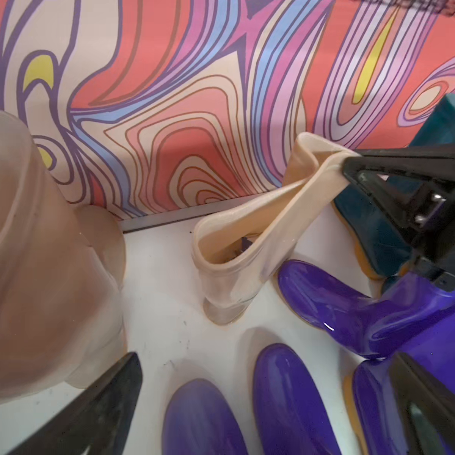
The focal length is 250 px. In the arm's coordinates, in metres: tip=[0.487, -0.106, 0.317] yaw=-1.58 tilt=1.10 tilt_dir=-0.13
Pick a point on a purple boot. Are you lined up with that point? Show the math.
Purple boot: pixel (201, 430)
Where the gripper would land if lowered vertically: (214, 402)
Gap right in the picture ~ -0.012 m
Gap up in the picture ~ -0.024 m
Picture right, in the arm's axes = (cos(yaw), sin(yaw)) = (cos(-1.58), sin(-1.58)) = (-0.009, -1.000)
Picture up, in the arm's axes = (-sin(yaw), cos(yaw)) = (1.000, -0.009)
Move = gap right * picture right + gap up * picture up = -0.012 * (-0.009, -1.000) + (-0.024) * (1.000, -0.009) = (-0.024, 0.012) m
New position = tip + move = (0.487, -0.106) + (-0.024, 0.012) = (0.463, -0.094) m
Distance to move = sqrt((-0.024)**2 + 0.012**2) = 0.027 m
Lined up (within 0.02 m)? 0.027 >= 0.02, so no
